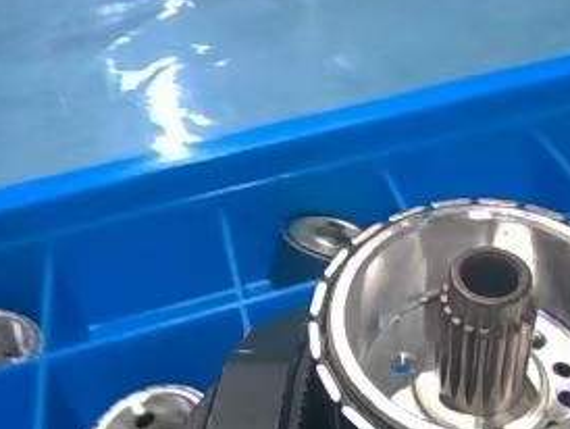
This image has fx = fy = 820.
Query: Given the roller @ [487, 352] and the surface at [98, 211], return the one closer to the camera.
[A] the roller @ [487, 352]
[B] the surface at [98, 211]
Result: [A] the roller @ [487, 352]
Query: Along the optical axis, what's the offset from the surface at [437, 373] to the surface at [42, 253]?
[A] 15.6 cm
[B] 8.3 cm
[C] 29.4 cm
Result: [A] 15.6 cm
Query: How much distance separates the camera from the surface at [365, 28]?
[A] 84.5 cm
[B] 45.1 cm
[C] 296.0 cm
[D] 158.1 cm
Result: [B] 45.1 cm
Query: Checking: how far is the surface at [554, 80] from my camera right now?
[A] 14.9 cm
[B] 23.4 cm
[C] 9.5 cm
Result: [B] 23.4 cm
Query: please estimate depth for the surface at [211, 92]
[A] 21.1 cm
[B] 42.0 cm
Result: [B] 42.0 cm
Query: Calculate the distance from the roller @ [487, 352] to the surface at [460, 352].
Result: 0.3 cm
